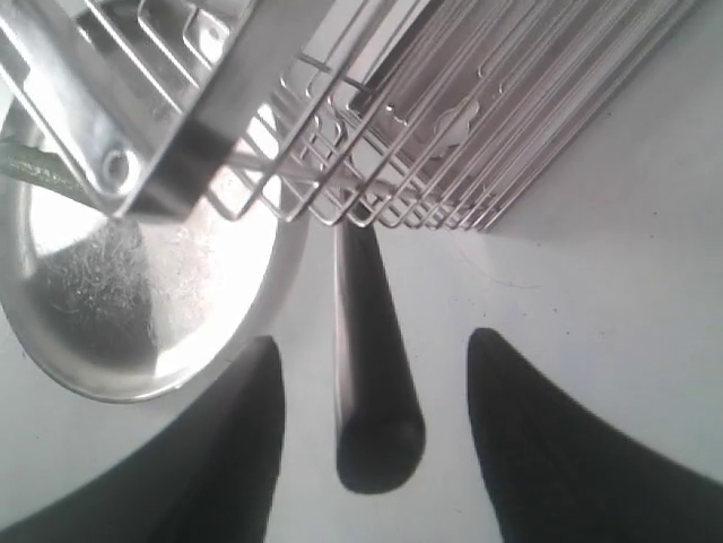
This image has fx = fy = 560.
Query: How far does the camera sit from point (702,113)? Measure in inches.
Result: 10.0
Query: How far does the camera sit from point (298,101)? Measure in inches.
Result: 13.7
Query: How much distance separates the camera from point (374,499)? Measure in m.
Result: 0.296
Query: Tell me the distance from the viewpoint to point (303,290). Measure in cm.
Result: 33.0
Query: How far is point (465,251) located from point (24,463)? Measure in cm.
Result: 35.8
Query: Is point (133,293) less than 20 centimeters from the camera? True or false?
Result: false
